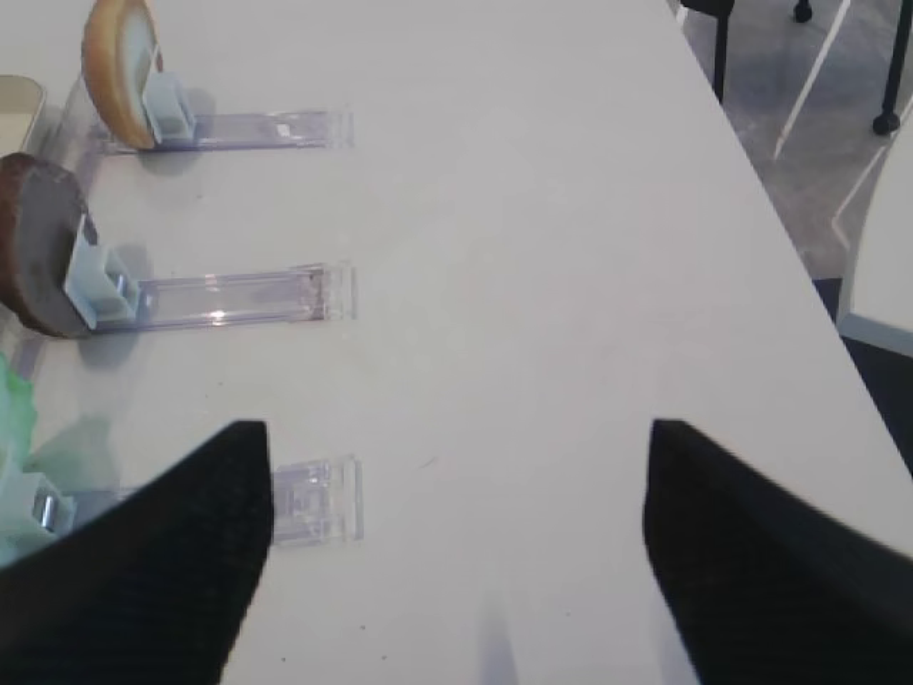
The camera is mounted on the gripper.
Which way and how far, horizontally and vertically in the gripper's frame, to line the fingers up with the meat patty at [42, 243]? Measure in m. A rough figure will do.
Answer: 0.20 m left, then 0.02 m down
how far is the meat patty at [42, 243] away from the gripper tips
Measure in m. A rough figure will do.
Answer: Approximately 0.29 m
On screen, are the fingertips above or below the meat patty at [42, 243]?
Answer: Below
